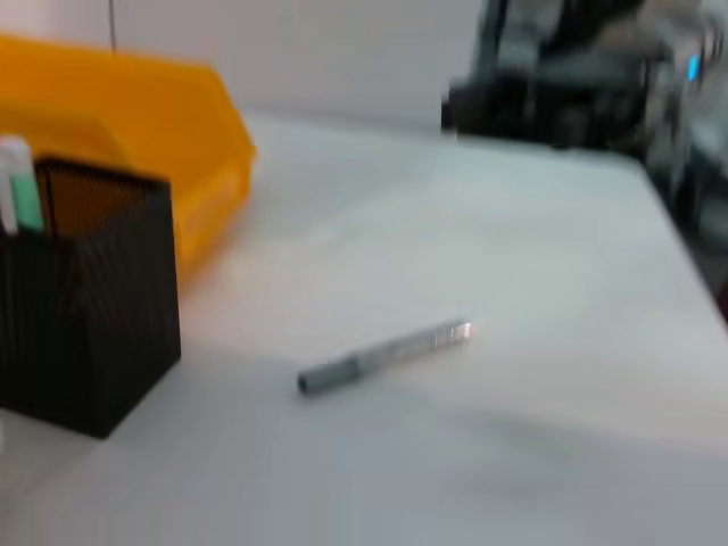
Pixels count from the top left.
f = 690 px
(1) At what distance from the camera does the pen holder seen at (x=85, y=296) appear, in cm? Return JSON.
Solution: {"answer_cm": 28.5}
(2) Could you tell me how far apart the pen holder seen at (x=85, y=296) and point (x=506, y=220) really are, in cm? Return JSON.
Solution: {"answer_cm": 42.1}
(3) Distance from point (x=360, y=405) to point (x=469, y=276), in cm? Return JSON.
Solution: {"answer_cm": 18.0}
(4) Which is closer to the camera if you compare point (x=480, y=423) and point (x=506, y=220)? Return JSON.
Solution: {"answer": "point (x=480, y=423)"}
(5) Kindly provide the distance between point (x=589, y=346) and point (x=480, y=423). Give it in cm. Return JSON.
Solution: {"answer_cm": 12.0}
(6) farther from camera: point (x=578, y=411) than point (x=589, y=346)? Return JSON.
Solution: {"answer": false}
